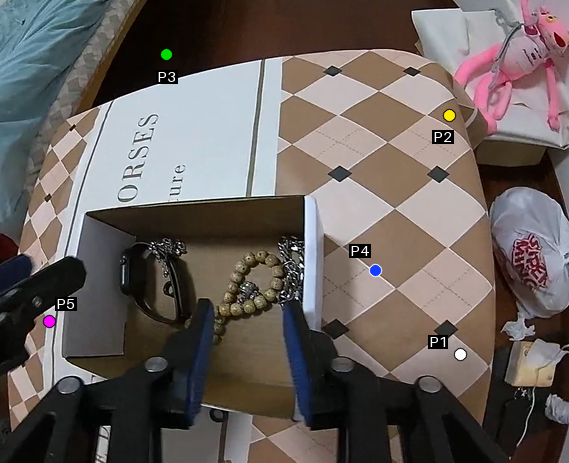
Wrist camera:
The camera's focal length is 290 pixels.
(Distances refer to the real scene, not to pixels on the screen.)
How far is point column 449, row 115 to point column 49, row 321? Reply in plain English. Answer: ~47.9 cm
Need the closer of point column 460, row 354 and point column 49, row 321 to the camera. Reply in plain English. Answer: Going with point column 460, row 354.
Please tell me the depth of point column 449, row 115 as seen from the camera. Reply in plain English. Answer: The depth is 22.5 cm.
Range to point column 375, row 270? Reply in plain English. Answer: That's 20.5 cm.
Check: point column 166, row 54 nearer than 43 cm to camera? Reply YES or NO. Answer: NO
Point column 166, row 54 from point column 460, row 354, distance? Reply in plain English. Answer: roughly 139.5 cm
